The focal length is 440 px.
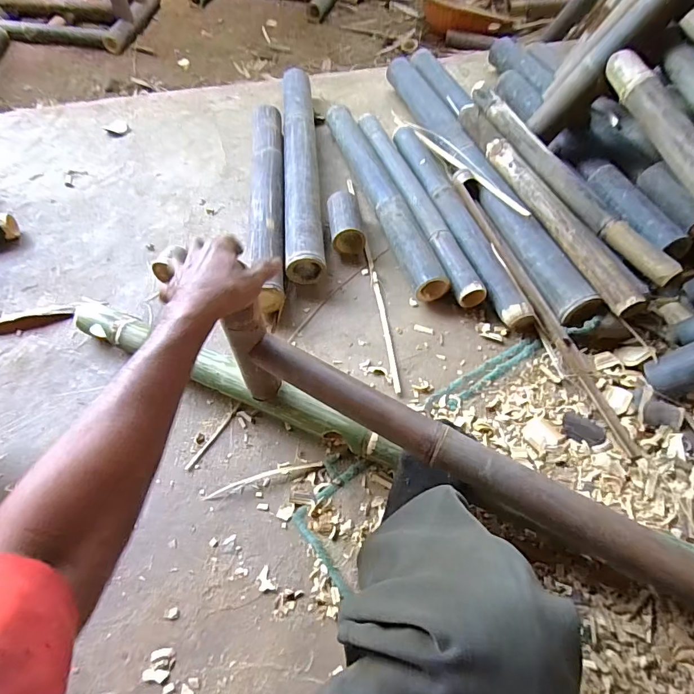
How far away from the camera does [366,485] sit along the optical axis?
27.33 inches

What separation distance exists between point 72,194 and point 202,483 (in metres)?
0.85

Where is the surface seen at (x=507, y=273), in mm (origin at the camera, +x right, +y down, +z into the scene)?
(309, -142, 841)

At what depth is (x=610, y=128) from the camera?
3.523 feet

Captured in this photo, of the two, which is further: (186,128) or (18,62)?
(18,62)

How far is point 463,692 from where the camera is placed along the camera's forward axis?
18.7 cm

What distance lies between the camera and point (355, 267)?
95.8 centimetres

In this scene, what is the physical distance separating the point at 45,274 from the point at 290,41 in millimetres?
1581

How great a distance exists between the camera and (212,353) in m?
0.76

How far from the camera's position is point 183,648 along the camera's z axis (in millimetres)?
593

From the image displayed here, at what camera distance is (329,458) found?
0.72 meters

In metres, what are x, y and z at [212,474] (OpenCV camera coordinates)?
(-0.223, 0.211, 0.721)

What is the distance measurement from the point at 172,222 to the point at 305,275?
1.250 ft

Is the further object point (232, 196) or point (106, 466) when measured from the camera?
point (232, 196)

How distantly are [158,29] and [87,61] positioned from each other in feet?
1.13

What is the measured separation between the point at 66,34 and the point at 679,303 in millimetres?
2410

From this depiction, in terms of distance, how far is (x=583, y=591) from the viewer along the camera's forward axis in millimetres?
602

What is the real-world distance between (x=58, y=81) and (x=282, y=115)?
1.21 metres

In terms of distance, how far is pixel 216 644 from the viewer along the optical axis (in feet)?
1.96

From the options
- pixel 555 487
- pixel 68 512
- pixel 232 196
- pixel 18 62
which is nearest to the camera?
pixel 68 512

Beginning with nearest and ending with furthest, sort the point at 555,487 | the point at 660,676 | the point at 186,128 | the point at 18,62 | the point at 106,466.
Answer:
the point at 106,466
the point at 555,487
the point at 660,676
the point at 186,128
the point at 18,62

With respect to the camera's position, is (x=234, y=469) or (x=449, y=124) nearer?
(x=234, y=469)

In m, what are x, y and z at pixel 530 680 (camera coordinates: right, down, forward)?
(0.079, 0.143, 0.187)
